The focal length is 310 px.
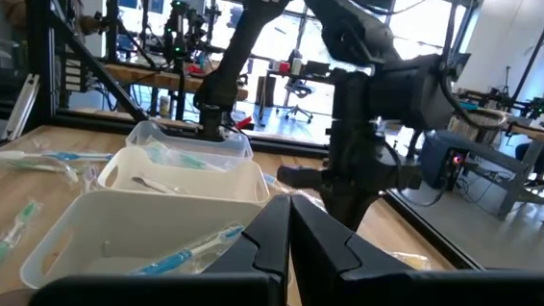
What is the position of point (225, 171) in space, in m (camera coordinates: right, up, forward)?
(-0.071, -0.028, 0.474)

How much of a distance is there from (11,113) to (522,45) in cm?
466.0

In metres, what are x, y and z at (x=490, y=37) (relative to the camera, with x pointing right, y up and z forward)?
(2.617, 1.385, 3.796)

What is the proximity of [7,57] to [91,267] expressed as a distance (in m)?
2.085

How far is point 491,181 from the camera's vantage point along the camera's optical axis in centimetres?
306.7

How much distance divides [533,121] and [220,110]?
3246mm

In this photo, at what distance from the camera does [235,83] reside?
27.53 inches

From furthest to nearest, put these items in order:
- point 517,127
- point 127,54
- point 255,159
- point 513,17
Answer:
point 513,17 > point 517,127 > point 127,54 > point 255,159

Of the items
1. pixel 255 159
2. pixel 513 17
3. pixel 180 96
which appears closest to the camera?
pixel 255 159

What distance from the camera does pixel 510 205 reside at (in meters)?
2.895

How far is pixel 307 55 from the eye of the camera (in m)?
4.569

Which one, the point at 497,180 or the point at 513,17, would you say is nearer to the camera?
the point at 497,180

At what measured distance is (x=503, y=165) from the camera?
2.936 meters

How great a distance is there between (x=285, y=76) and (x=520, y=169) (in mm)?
2779

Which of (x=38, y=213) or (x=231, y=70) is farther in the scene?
(x=231, y=70)

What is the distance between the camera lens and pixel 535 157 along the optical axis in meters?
2.727

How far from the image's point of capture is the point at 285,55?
461.2 cm

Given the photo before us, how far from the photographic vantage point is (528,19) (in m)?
3.610

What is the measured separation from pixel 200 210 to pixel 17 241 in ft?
0.668

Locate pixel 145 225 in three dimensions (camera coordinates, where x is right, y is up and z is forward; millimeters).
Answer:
(-136, -78, 333)

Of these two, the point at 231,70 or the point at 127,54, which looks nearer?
the point at 231,70

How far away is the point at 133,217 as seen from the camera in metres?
0.328

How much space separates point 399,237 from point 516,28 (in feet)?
14.377
